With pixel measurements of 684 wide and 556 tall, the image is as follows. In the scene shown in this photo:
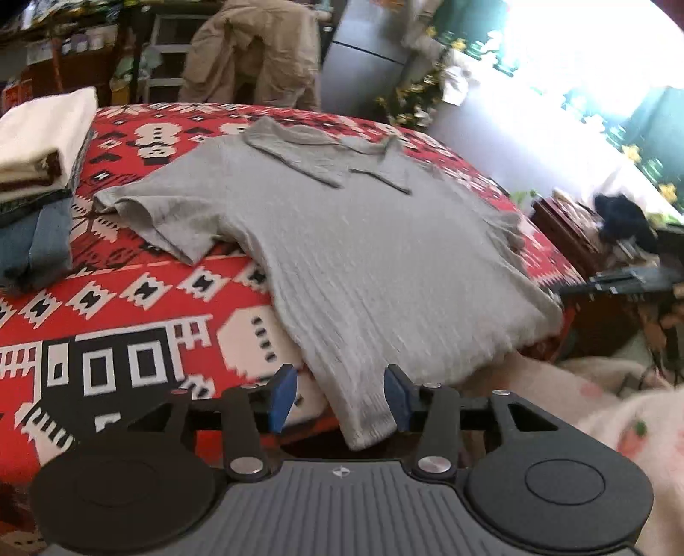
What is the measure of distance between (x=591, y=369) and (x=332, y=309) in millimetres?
447

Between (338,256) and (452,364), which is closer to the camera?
(452,364)

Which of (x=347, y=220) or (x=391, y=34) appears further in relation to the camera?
(x=391, y=34)

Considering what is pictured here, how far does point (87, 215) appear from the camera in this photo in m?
0.214

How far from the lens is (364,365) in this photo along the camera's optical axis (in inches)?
8.42

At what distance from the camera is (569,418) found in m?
0.253

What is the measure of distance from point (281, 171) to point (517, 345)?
343mm

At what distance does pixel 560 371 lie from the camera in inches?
13.32

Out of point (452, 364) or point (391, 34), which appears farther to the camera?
point (391, 34)

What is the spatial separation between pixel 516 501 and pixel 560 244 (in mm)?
1006

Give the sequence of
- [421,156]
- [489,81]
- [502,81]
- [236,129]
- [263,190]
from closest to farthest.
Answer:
1. [263,190]
2. [236,129]
3. [421,156]
4. [502,81]
5. [489,81]

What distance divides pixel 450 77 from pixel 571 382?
155.7 centimetres

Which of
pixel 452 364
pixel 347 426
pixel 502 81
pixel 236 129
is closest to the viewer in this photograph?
pixel 347 426

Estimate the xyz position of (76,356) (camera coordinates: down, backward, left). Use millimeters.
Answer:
(36, -143, 165)

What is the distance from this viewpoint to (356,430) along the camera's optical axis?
0.181 m

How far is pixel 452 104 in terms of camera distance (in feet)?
4.366

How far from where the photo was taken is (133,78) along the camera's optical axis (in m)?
0.979

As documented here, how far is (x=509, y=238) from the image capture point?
0.446 meters

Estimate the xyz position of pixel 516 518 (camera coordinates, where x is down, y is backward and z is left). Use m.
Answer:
(0.039, -0.040, -0.031)

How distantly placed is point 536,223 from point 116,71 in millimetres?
1972

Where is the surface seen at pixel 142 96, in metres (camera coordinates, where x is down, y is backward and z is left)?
(-1.148, -1.275, 1.137)

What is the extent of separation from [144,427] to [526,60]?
151.4cm

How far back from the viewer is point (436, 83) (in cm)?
134.2
